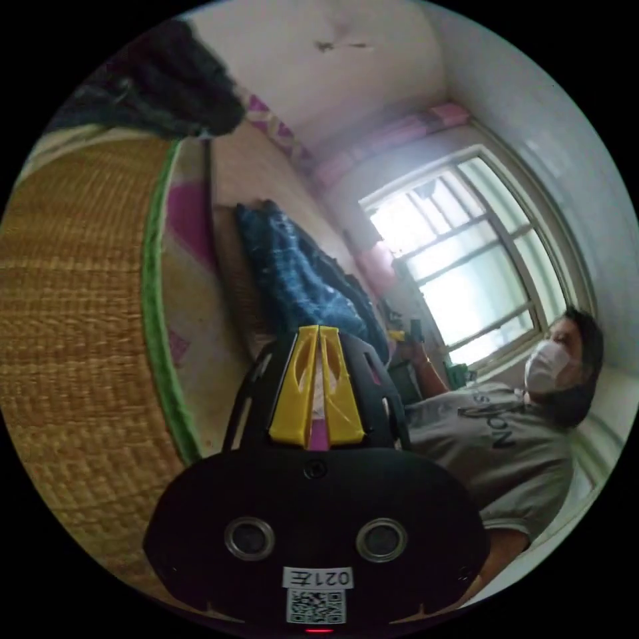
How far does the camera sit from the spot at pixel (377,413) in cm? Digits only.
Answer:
6.8
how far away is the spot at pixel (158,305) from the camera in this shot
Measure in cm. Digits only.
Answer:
13.8
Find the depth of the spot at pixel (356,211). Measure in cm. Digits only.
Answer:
167.5
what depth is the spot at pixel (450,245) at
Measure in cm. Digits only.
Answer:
147.8
